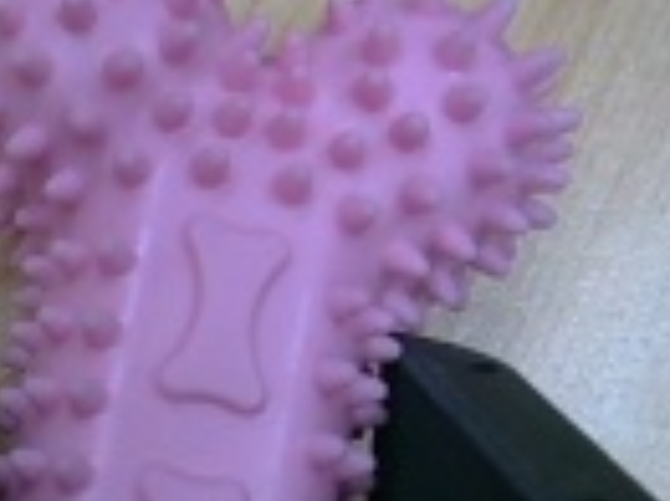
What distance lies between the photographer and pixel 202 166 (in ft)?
0.28

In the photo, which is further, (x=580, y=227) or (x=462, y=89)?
(x=580, y=227)

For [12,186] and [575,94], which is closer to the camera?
[12,186]

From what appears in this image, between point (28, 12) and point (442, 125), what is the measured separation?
0.109ft

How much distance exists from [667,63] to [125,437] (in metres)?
0.09

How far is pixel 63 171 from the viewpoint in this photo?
8.4cm

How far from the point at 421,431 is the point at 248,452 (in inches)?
0.57

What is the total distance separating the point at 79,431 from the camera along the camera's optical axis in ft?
0.25

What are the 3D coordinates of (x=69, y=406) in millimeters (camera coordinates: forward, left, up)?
(77, 19, -11)

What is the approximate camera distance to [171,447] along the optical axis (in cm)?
7.8

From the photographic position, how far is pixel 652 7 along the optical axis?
0.475 feet

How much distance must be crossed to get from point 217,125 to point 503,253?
2.6cm

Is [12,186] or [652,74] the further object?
[652,74]

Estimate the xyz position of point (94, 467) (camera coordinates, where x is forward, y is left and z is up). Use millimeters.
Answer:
(76, 17, -15)

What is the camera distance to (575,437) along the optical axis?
0.08m

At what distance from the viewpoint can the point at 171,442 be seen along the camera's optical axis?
7.8 centimetres

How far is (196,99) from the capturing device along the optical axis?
8.8 cm

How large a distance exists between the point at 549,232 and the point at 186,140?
56 millimetres

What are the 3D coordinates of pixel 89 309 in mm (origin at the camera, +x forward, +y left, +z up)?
(80, 18, -4)

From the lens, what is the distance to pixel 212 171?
0.278 feet
